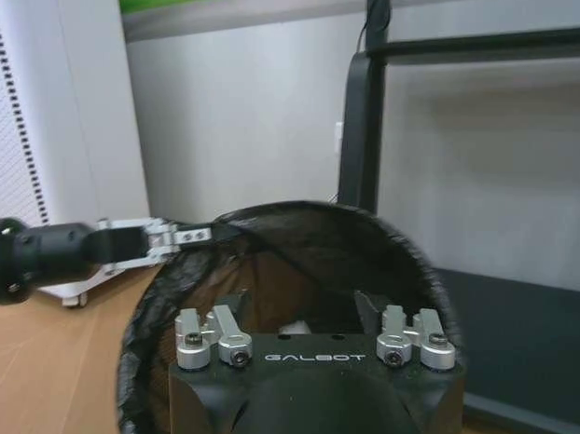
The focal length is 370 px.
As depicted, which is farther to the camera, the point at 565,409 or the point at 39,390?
the point at 39,390

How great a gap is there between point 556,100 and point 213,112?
848 mm

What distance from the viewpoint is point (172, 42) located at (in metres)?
1.085

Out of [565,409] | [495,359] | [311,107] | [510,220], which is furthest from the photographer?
[311,107]

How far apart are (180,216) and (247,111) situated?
487 mm

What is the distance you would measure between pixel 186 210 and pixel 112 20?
0.609m

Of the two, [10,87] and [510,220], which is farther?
[510,220]

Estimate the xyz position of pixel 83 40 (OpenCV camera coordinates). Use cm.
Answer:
(-46.2, -39.6, 80.6)

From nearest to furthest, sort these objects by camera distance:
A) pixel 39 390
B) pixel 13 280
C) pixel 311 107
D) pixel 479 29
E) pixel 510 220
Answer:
pixel 13 280 → pixel 39 390 → pixel 479 29 → pixel 510 220 → pixel 311 107

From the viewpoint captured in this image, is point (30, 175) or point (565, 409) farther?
point (30, 175)

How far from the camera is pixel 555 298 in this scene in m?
0.760

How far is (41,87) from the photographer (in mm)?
735

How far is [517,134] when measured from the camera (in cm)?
76.6

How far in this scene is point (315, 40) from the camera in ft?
2.931

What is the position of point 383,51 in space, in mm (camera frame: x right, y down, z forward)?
(148, -262, 580)

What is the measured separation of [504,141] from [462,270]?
31.9 cm

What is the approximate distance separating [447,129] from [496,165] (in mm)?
131

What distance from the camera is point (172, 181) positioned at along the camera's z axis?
126.5 centimetres

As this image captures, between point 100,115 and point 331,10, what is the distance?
0.602m

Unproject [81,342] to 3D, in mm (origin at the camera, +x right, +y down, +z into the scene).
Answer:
(-460, 278, 794)

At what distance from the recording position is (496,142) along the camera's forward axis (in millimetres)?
788

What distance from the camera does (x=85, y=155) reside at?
83.8cm

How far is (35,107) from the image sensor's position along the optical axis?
73.4cm
